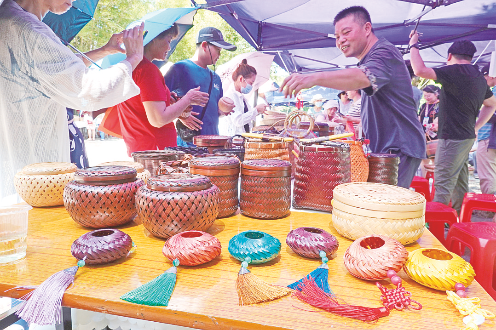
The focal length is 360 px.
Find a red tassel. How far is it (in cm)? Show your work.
Pixel: (332, 303)
Opposite edges: (297, 290), (386, 315)
Size in the image = √((386 − 297)² + (315 − 290)²) = 92 px
Physical size ≈ 16.3 cm
Distance = focal length × physical size / size in the image = 360 × 16.3 / 92 = 63.8 cm
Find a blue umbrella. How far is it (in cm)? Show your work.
Pixel: (158, 27)
Opposite edges: (97, 63), (196, 8)
Size in the image = √((196 − 97)² + (63 − 8)²) = 113 px
Physical size ≈ 70.9 cm
Distance = focal length × physical size / size in the image = 360 × 70.9 / 113 = 225.9 cm
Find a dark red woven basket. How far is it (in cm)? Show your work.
Pixel: (177, 204)
Opposite edges: (137, 208), (219, 199)
Size in the image = √((219 − 137)² + (208 − 199)²) = 82 px
Physical size ≈ 19.4 cm
Distance = focal length × physical size / size in the image = 360 × 19.4 / 82 = 85.2 cm
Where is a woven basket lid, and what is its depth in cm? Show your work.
Pixel: (379, 197)
Opposite edges: (332, 192), (424, 202)
Size in the image = √((424 − 332)² + (202 − 192)²) = 93 px
Physical size ≈ 22.9 cm
Distance = focal length × physical size / size in the image = 360 × 22.9 / 93 = 88.6 cm
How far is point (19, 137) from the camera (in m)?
1.37
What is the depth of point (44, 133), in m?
1.43
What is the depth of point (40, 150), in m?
1.43
